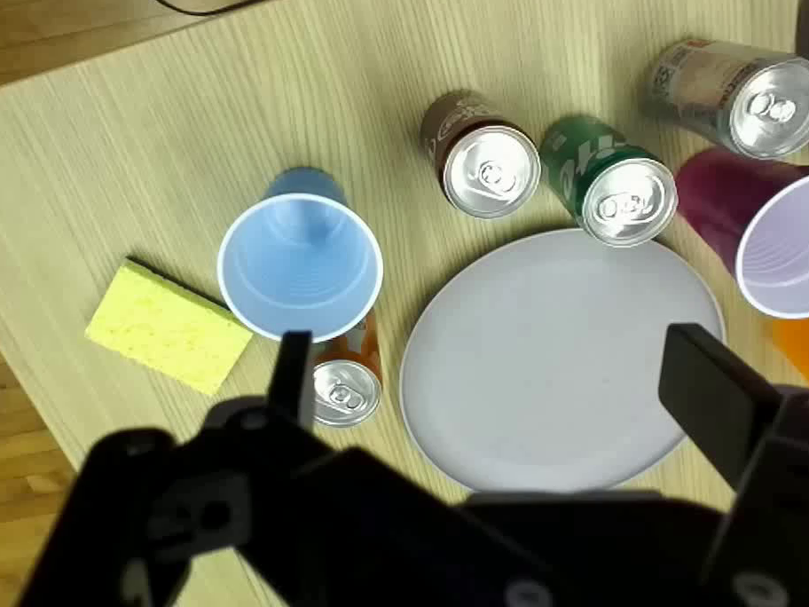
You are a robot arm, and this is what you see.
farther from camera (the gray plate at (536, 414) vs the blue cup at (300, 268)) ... The gray plate
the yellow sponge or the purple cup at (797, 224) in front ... The purple cup
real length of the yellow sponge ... 10.8cm
